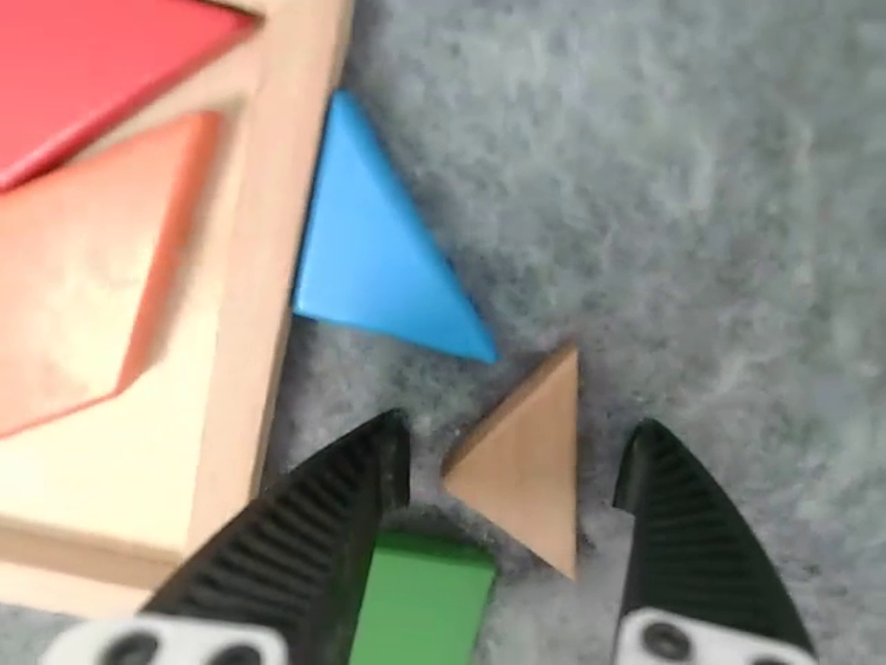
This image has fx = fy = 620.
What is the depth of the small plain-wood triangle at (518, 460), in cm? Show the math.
Physical size ≈ 2.3 cm
Edges: (446, 460), (576, 461)
Size in pixels = sqrt((576 - 446)^2 + (461 - 460)^2) = 130 px
Depth = focal length * physical size / size in pixels = 620 * 2.3 / 130 = 11.0 cm
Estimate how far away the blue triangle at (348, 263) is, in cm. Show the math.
Physical size ≈ 2.4 cm
Edges: (293, 294), (422, 222)
Size in pixels = sqrt((422 - 293)^2 + (294 - 222)^2) = 148 px
Depth = focal length * physical size / size in pixels = 620 * 2.4 / 148 = 10.1 cm
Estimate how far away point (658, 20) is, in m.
0.094
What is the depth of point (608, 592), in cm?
13.1
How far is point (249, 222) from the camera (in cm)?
9.9
